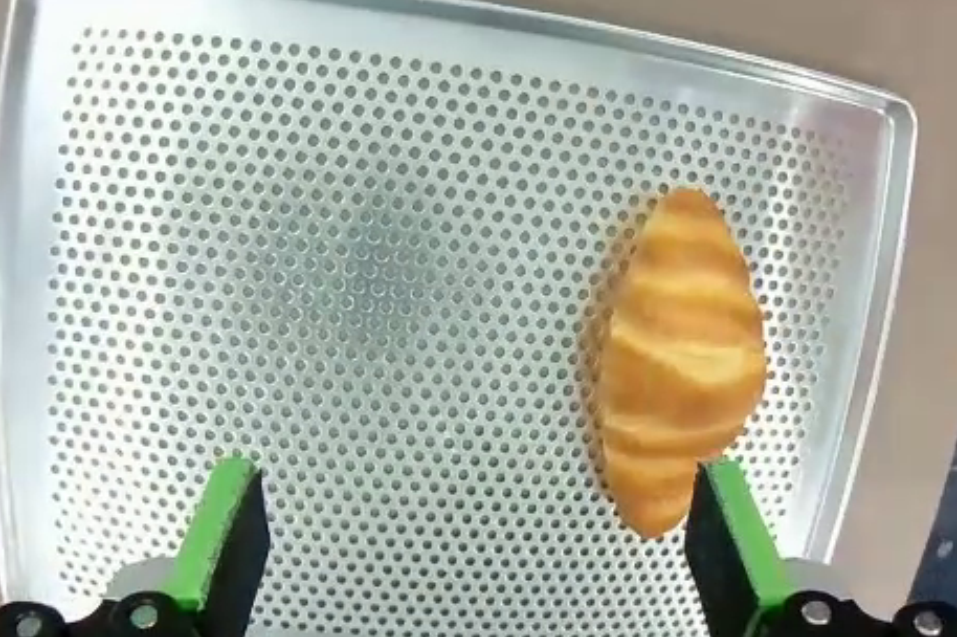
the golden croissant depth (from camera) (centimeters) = 27.5
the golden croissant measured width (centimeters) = 6.6
